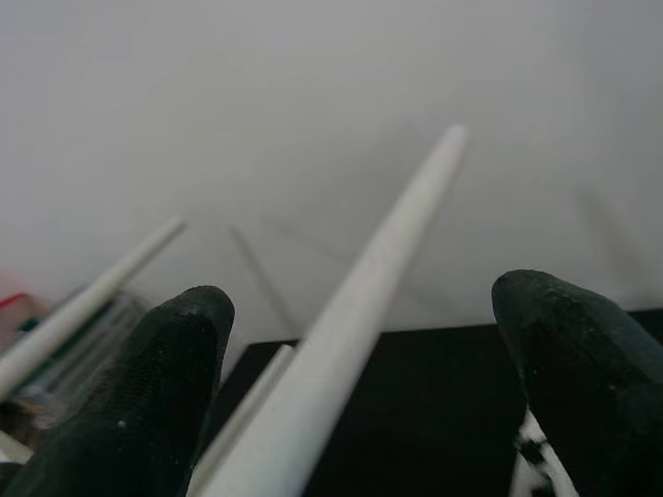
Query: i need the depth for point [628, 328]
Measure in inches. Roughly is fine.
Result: Its depth is about 3 inches.
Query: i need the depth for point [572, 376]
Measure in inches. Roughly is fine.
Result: Its depth is about 3 inches.
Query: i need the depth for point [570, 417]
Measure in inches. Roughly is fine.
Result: Its depth is about 3 inches.
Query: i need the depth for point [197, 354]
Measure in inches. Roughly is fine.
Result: Its depth is about 3 inches.
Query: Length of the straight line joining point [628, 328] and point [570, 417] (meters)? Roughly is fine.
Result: Around 0.02 meters.
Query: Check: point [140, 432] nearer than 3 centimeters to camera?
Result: No
